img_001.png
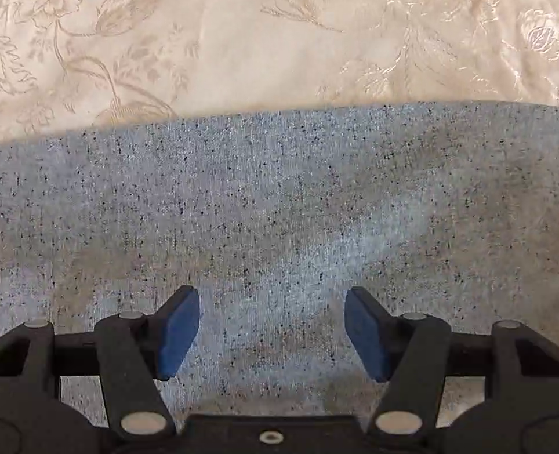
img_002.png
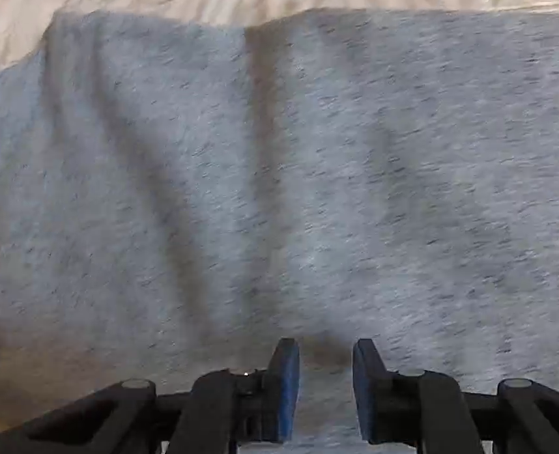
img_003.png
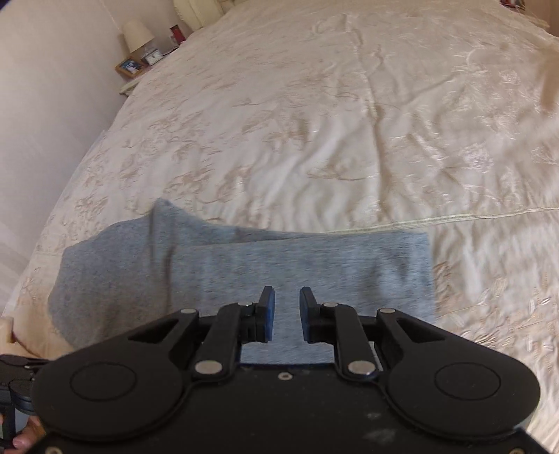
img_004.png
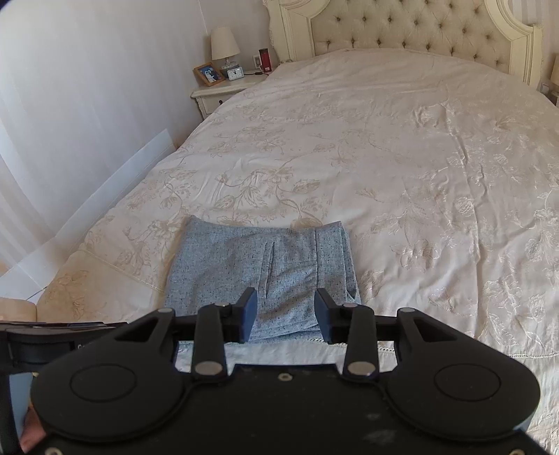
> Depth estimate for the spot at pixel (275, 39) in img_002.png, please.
227 millimetres
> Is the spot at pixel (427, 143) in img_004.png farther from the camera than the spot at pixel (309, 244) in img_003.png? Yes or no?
yes
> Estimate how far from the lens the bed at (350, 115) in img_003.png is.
346 millimetres
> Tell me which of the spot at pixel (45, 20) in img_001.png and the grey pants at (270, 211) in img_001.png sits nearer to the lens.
the grey pants at (270, 211) in img_001.png
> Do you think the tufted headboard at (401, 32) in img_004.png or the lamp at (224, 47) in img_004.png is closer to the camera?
the tufted headboard
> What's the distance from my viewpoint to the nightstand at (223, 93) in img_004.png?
1666 millimetres
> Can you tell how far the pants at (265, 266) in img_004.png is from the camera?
435 millimetres
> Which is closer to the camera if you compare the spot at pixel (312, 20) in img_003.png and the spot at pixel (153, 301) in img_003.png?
the spot at pixel (153, 301) in img_003.png
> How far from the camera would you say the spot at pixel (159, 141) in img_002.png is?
232 millimetres
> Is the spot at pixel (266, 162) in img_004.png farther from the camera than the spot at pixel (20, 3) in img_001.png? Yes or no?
yes
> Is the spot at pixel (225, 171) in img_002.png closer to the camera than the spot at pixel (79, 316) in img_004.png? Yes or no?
yes
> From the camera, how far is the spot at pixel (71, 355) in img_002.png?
210 millimetres
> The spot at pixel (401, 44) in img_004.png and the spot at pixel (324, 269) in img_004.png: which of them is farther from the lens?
the spot at pixel (401, 44) in img_004.png
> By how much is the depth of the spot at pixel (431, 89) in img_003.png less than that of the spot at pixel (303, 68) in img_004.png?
962 millimetres
